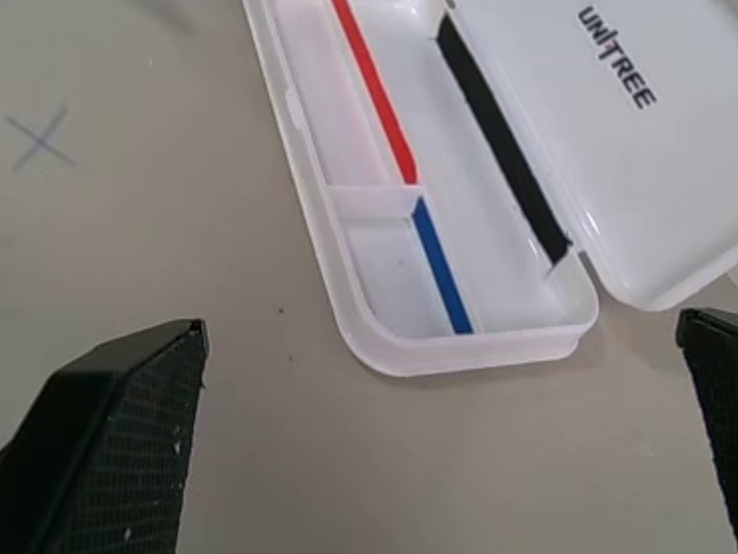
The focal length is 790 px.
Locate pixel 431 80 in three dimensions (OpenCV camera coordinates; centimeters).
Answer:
(2.6, -8.0, 32.0)

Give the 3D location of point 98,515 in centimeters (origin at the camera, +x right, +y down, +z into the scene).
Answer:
(-2.3, 2.0, 6.7)

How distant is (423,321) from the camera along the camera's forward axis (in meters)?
0.244

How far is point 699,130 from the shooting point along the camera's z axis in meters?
0.241

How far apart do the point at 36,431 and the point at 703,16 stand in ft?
0.787

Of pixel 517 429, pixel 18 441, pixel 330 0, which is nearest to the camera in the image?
pixel 18 441

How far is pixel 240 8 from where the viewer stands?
1.038 feet

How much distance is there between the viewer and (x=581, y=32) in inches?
11.09

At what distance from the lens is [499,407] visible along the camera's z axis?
0.228 metres

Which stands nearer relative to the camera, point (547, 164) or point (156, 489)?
point (156, 489)

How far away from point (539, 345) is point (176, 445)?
0.165 meters

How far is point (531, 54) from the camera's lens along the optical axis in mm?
301

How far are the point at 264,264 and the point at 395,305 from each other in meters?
0.042

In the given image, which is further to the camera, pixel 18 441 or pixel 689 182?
pixel 689 182

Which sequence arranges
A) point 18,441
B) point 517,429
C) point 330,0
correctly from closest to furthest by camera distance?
1. point 18,441
2. point 517,429
3. point 330,0

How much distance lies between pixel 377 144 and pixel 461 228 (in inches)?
1.74

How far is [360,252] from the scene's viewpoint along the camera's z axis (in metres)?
0.254

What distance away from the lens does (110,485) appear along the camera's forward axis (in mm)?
70

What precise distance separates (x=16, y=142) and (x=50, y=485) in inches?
8.18

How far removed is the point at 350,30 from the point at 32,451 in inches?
10.95

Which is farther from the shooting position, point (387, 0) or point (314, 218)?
point (387, 0)

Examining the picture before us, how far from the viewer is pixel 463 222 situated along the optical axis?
10.89 inches

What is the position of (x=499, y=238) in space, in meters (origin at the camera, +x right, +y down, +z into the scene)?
(0.046, -0.014, 0.277)
